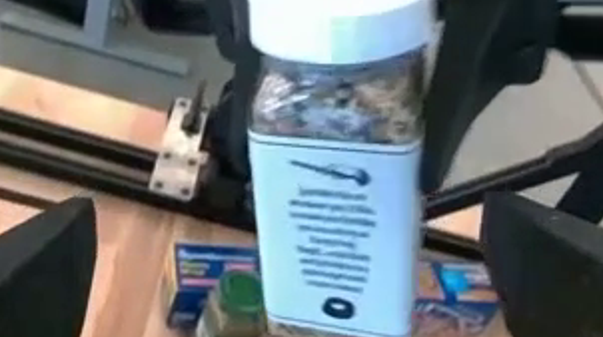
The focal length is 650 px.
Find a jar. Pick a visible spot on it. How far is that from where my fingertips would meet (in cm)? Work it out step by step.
Where the fingertips would meet: at (283, 221), depth ≈ 11.0 cm
Jar: at (340, 146), depth ≈ 15.0 cm
Ahead = object depth − fingertip depth = 15.0 − 11.0 = 4.0 cm
Right of the fingertips ≈ 1.7 cm
Down from the fingertips ≈ -1.0 cm
Total distance = √(ahead² + right² + down²) = √(4.0² + 1.7² + (-1.0)²) = 4.5 cm
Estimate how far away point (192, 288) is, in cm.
58.6
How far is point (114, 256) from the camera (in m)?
0.664
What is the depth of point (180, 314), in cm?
60.1
